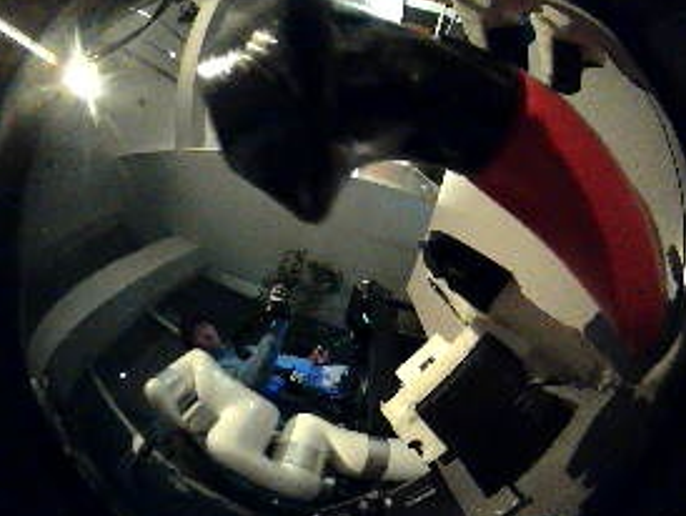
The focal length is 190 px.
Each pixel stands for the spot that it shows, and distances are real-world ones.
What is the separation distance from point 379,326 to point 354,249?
52.76 inches

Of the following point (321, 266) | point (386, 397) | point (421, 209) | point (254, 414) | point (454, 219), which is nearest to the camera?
point (254, 414)

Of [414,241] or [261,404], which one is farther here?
[414,241]

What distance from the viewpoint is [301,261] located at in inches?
85.86

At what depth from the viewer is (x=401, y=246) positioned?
1.910 m

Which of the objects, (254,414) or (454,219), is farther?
(454,219)

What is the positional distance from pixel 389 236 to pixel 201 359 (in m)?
1.815

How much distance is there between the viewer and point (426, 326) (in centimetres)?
49.8

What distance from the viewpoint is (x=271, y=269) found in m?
2.381

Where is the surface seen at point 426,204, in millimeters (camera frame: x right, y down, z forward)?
(805, -527, 1696)

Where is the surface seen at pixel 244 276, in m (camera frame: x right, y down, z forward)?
(-1.424, 0.262, 2.556)

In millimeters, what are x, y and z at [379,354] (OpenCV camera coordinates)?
(121, 329, 592)

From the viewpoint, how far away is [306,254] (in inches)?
85.47

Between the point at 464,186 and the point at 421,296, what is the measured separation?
39.6 centimetres

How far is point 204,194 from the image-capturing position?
213.4 centimetres

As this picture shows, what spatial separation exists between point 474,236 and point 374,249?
159.6 cm

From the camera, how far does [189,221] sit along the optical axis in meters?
2.400

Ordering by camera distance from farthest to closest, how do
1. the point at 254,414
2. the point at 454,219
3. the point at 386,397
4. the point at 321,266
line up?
the point at 321,266
the point at 454,219
the point at 386,397
the point at 254,414

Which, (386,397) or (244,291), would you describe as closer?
(386,397)

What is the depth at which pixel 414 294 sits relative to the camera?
0.704m

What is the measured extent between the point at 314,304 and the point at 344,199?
139.8 centimetres

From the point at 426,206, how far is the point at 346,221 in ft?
2.660

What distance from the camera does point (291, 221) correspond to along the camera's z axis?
2.037m
